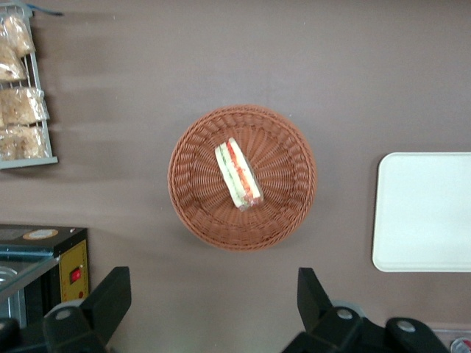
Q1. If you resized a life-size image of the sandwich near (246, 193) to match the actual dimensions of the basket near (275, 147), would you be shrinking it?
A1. No.

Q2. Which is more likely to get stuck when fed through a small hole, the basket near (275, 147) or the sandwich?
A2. The basket.

